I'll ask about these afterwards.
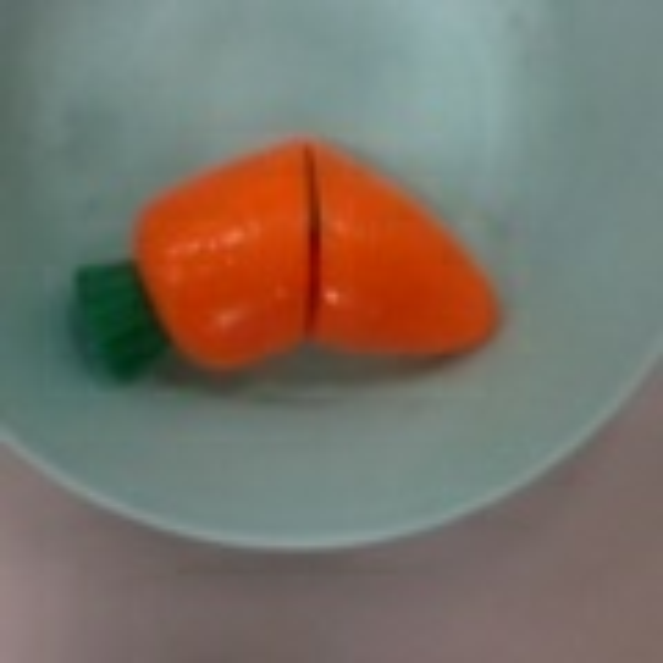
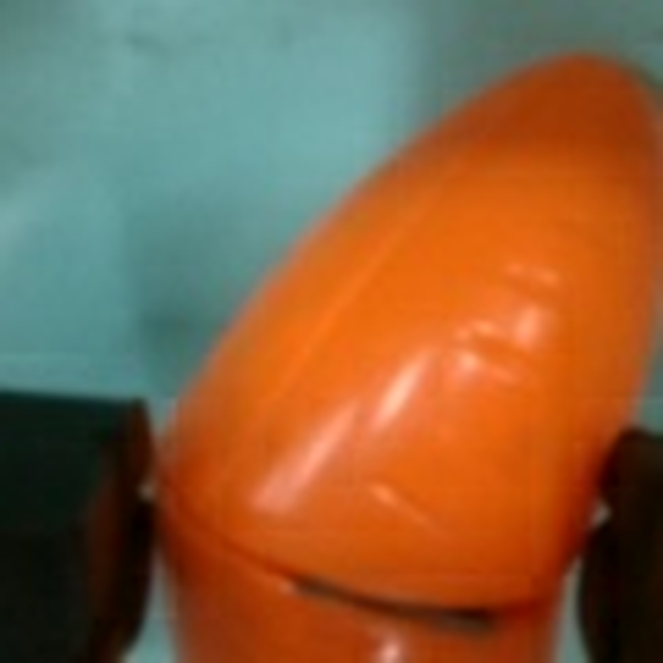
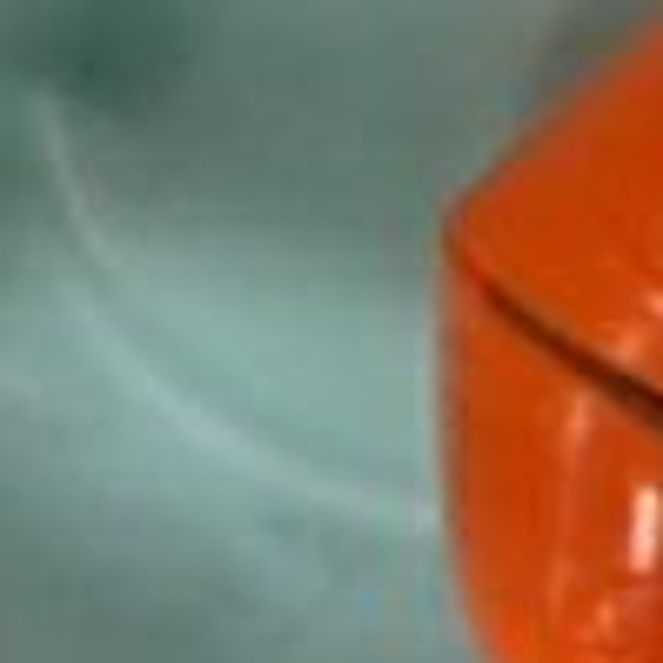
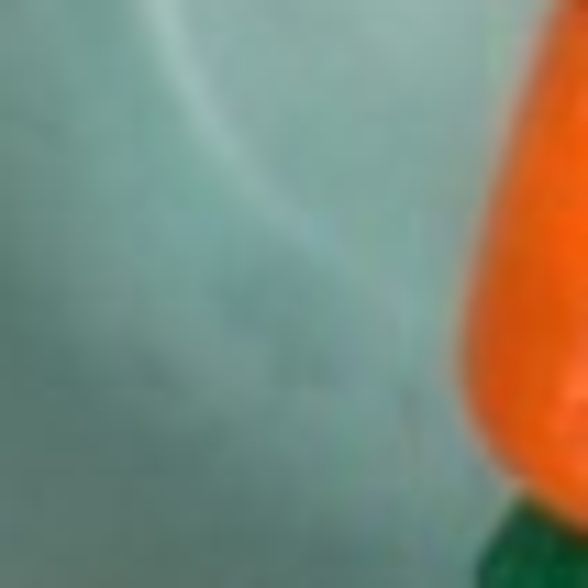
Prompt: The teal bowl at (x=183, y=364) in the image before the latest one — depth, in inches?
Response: 3.7 in

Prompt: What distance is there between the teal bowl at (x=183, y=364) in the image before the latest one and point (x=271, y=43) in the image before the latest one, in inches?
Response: 1.2 in

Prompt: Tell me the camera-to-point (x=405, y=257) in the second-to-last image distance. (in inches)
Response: 3.4 in

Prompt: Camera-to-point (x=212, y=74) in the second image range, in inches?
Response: 3.0 in

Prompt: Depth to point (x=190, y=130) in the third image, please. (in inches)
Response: 3.5 in

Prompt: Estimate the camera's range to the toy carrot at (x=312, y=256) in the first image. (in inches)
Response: 5.4 in

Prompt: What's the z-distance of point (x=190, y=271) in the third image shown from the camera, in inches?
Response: 3.6 in

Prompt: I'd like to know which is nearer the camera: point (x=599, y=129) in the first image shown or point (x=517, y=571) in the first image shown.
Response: point (x=599, y=129) in the first image shown

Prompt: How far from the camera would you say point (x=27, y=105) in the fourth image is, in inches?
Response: 5.3 in

